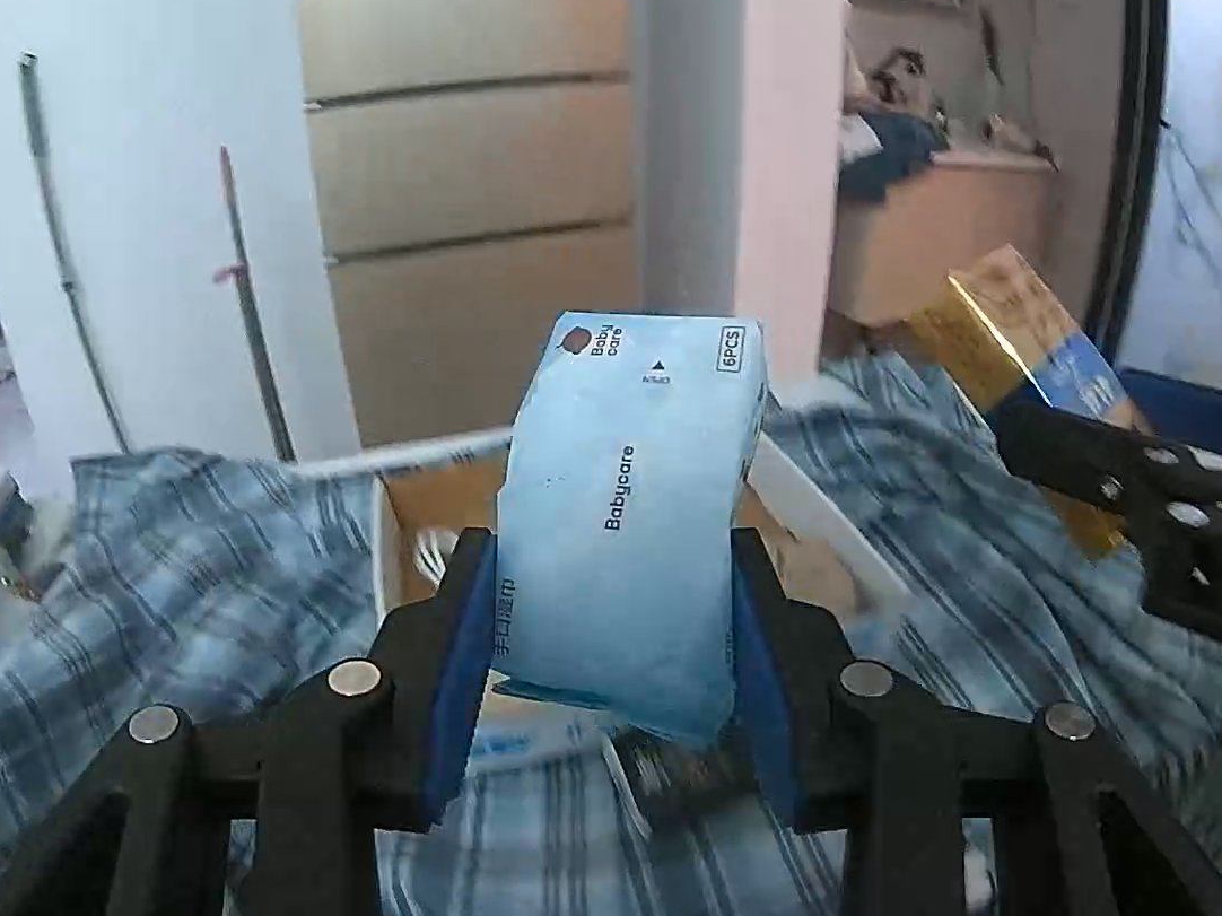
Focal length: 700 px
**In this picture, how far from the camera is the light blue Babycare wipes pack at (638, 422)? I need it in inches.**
About 4.8 in.

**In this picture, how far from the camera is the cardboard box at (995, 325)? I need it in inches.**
About 6.2 in.

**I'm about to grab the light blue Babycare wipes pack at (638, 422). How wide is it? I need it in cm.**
About 4.0 cm.

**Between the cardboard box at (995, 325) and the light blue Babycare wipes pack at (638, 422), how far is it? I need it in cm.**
About 10.2 cm.

